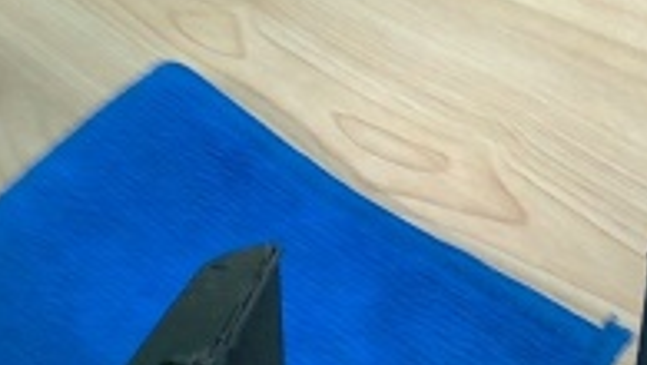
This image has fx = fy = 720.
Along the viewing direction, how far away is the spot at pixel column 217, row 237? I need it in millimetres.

Estimated at 176 mm.

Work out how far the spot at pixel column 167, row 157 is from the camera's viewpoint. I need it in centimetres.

About 18.5 cm.

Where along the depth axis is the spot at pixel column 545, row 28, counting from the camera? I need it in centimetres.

About 21.1 cm.

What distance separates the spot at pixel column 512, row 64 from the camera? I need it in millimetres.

It's 205 mm away.

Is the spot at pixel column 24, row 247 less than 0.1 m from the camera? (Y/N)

N

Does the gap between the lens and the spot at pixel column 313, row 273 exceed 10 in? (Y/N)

N

